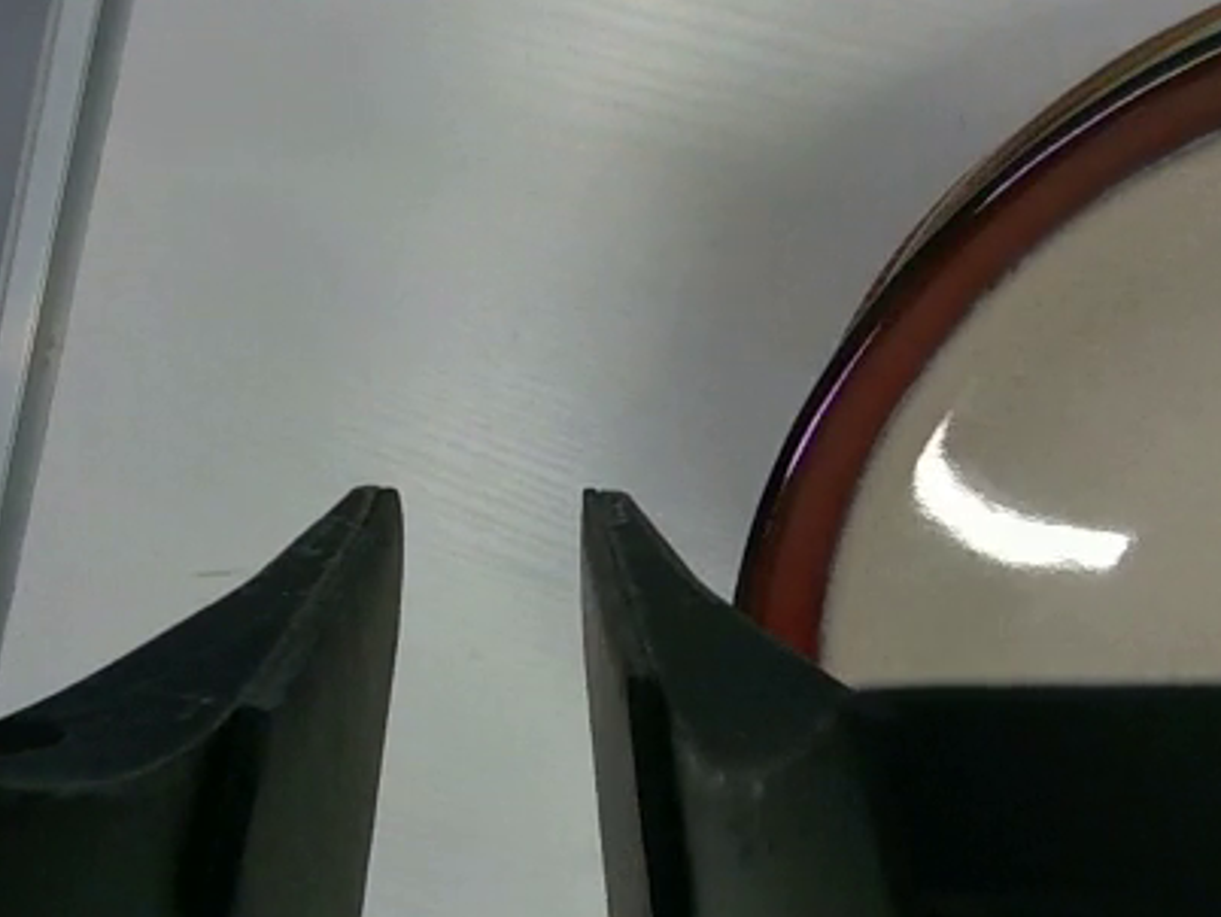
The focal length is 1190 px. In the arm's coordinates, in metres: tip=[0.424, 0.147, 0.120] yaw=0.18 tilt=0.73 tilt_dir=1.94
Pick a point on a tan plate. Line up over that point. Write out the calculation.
Tan plate: pixel (1149, 420)
Going straight down, the gripper lands at: (592, 370)
Offset right in the picture ≈ 0.096 m
Offset up in the picture ≈ 0.002 m
Picture right, in the arm's axes = (cos(yaw), sin(yaw)) = (cos(0.18), sin(0.18)) = (0.984, 0.179)
Picture up, in the arm's axes = (-sin(yaw), cos(yaw)) = (-0.179, 0.984)
Move = offset right * picture right + offset up * picture up = 0.096 * (0.984, 0.179) + 0.002 * (-0.179, 0.984) = (0.094, 0.019) m
New position = tip + move = (0.424, 0.147) + (0.094, 0.019) = (0.518, 0.166) m
Length of the move = sqrt(0.094^2 + 0.019^2) = 0.096 m
Lined up to begin with (within 0.02 m)? 0.096 >= 0.02, so no
